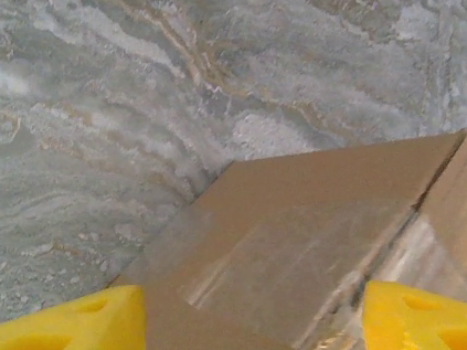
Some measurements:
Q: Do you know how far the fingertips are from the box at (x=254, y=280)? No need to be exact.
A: 5 cm
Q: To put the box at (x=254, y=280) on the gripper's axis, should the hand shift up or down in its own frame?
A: down
